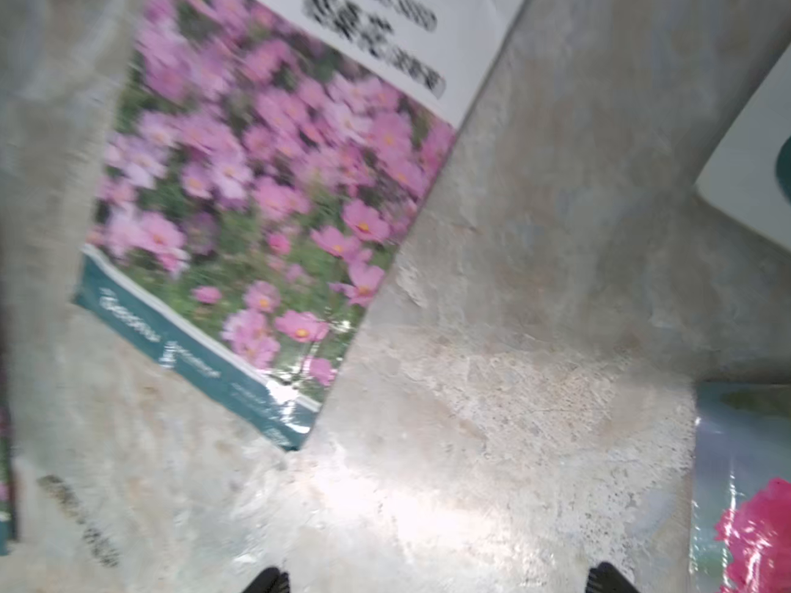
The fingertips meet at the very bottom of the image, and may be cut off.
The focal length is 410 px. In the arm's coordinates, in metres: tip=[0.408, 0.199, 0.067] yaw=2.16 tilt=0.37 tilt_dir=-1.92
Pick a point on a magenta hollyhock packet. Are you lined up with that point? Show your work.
Magenta hollyhock packet: pixel (297, 101)
Where the gripper would land: (465, 474)
Gap right in the picture ≈ -0.061 m
Gap up in the picture ≈ 0.121 m
Picture right, in the arm's axes = (cos(yaw), sin(yaw)) = (cos(2.16), sin(2.16)) = (-0.556, 0.831)
Picture up, in the arm's axes = (-sin(yaw), cos(yaw)) = (-0.831, -0.556)
Move = gap right × picture right + gap up × picture up = -0.061 × (-0.556, 0.831) + 0.121 × (-0.831, -0.556) = (-0.067, -0.118) m
Target = tip + move = (0.408, 0.199) + (-0.067, -0.118) = (0.341, 0.081) m
Distance to move = √((-0.067)² + (-0.118)²) = 0.136 m
Lined up (within 0.02 m)? 0.136 ≥ 0.02, so no
